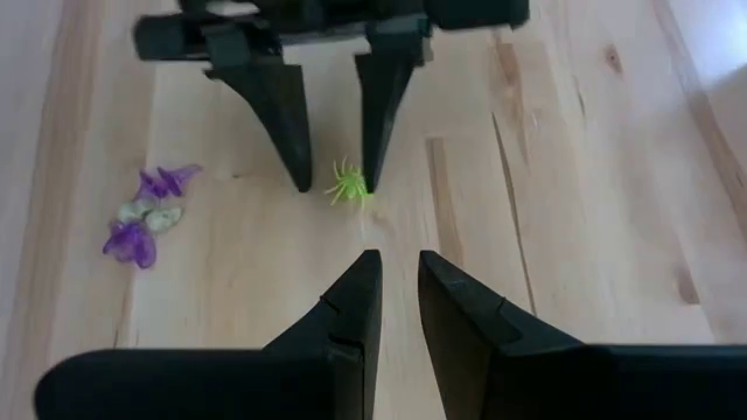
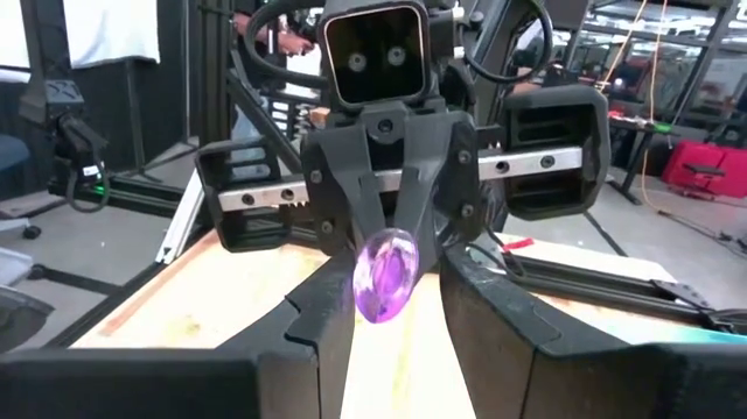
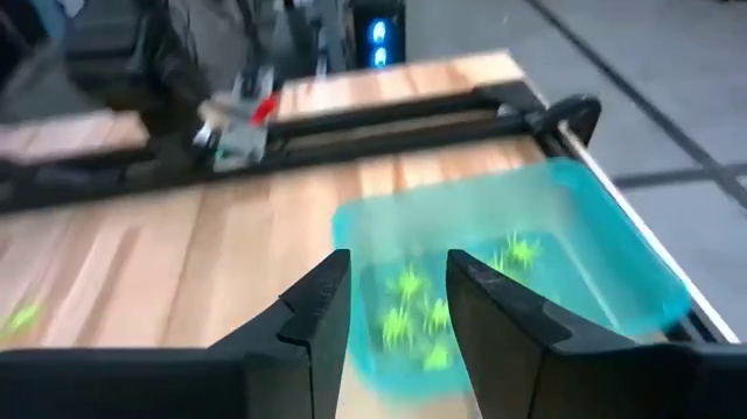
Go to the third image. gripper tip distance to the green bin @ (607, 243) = 22 centimetres
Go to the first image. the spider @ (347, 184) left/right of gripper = left
